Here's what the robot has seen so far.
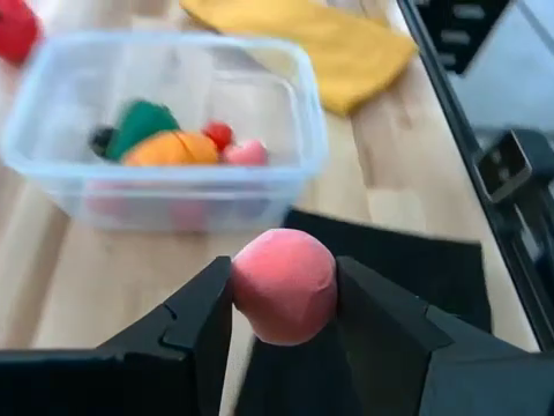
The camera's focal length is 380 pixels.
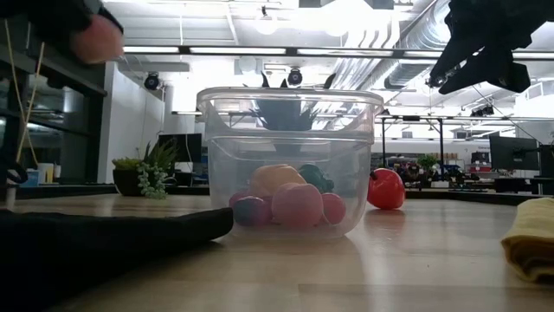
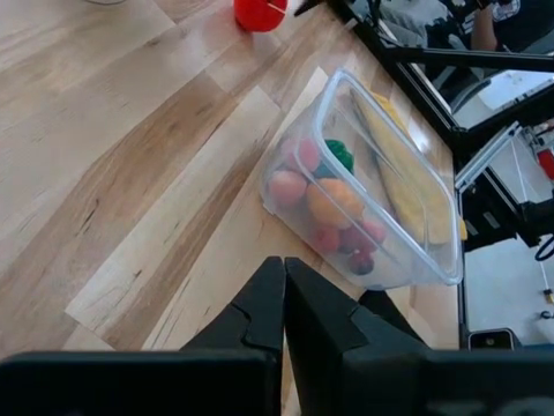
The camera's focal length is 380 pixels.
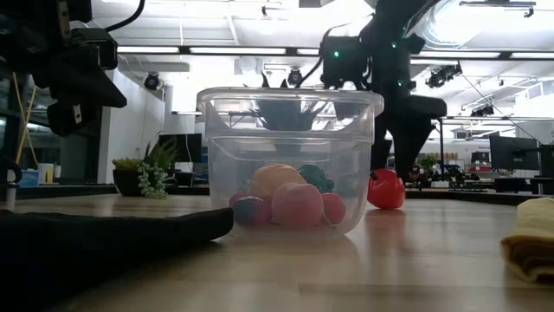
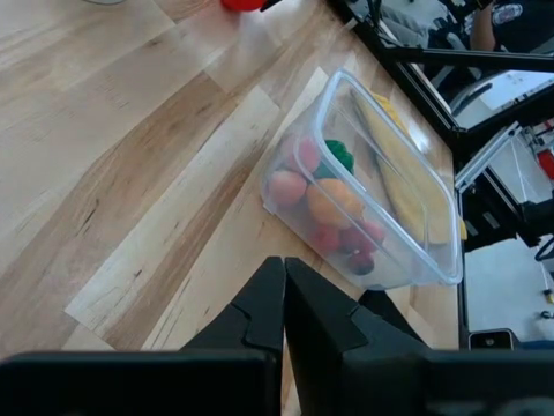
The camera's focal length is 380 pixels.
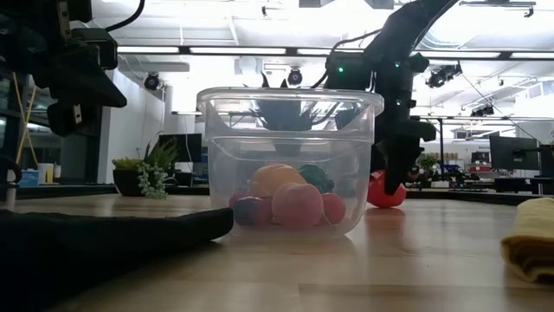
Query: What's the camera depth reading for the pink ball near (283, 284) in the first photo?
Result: The depth is 9.3 cm.
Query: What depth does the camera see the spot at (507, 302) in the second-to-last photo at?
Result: That's 308.6 cm.
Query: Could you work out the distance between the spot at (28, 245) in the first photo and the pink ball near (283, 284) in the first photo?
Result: Around 22.4 cm.
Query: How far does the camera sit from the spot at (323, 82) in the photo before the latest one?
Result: I'd say 48.2 cm.
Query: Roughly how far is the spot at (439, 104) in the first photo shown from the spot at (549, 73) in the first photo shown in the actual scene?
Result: That's roughly 229.2 cm.
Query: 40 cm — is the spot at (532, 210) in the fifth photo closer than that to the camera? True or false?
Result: False.
